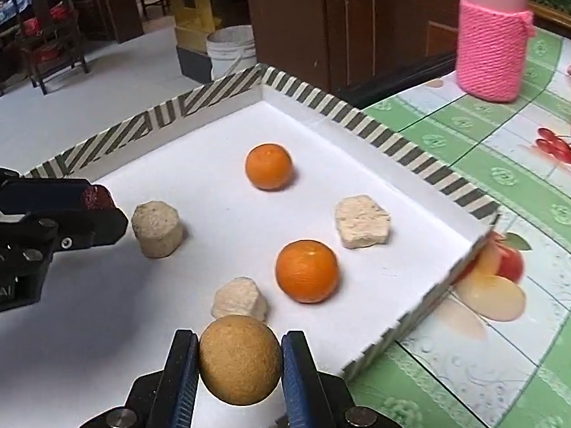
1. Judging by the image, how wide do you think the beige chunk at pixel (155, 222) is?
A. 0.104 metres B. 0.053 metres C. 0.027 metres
C
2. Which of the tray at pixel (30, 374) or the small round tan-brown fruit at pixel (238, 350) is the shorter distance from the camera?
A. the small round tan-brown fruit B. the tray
A
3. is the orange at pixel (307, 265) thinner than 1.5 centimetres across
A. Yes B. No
B
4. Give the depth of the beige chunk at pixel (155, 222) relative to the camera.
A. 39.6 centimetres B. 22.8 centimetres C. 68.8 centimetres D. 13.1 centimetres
B
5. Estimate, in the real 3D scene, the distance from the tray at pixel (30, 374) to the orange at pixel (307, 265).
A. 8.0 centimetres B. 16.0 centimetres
B
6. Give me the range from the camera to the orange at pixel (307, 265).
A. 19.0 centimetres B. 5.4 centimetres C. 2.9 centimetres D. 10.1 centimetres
A
